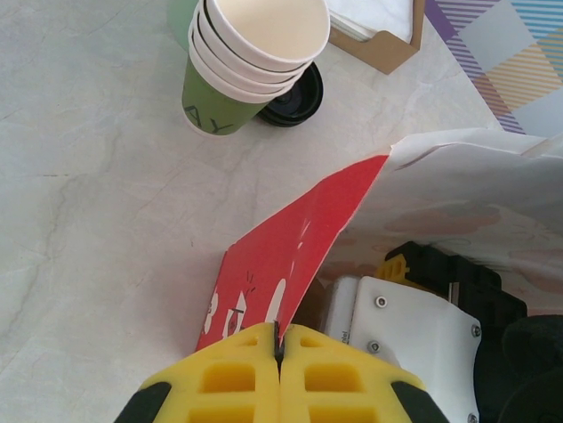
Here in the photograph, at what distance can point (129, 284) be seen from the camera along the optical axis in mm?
295

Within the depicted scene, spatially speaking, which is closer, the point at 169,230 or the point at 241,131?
the point at 169,230

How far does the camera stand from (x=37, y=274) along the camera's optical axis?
0.268m

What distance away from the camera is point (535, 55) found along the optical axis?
0.575 metres

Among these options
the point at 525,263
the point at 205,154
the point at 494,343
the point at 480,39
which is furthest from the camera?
the point at 480,39

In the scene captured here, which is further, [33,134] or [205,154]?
[205,154]

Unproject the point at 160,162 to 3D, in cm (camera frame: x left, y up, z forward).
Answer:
(11.5, 4.6, 32.9)

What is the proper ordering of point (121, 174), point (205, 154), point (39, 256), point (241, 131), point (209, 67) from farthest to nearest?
1. point (241, 131)
2. point (205, 154)
3. point (121, 174)
4. point (39, 256)
5. point (209, 67)

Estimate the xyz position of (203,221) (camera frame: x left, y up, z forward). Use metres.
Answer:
(0.075, -0.009, 0.335)

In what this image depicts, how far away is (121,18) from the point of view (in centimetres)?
34.3

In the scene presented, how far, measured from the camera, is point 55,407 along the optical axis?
25.6 centimetres

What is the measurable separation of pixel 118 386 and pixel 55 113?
23.5cm

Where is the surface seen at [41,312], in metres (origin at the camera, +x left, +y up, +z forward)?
(0.185, -0.077, 0.264)

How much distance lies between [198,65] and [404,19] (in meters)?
0.351

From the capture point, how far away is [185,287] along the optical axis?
12.41 inches

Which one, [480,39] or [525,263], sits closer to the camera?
[525,263]

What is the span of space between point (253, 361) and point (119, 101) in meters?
0.322

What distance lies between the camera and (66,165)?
0.963ft

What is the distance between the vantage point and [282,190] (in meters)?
0.382

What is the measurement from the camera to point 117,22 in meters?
0.340

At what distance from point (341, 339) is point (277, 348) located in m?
0.087

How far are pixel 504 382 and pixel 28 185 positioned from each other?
341 mm

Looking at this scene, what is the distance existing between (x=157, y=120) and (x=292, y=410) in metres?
0.329
